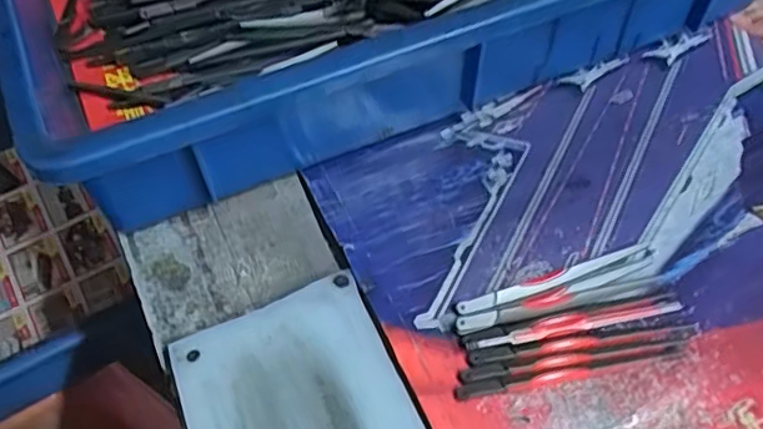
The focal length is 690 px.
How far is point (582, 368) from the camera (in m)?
0.30
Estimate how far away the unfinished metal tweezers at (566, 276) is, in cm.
33.3
